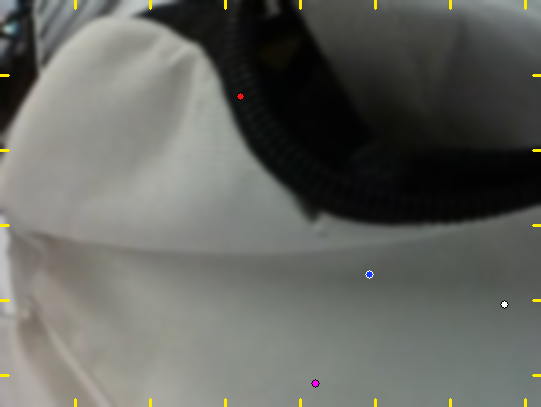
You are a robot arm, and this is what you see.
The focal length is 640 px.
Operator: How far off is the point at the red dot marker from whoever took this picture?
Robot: about 4.2 inches
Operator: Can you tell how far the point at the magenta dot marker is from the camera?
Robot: about 8.5 inches
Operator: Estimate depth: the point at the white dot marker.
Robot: about 7.1 inches
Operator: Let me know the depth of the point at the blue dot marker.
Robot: about 7.9 inches
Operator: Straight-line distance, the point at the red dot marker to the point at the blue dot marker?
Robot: about 4.3 inches
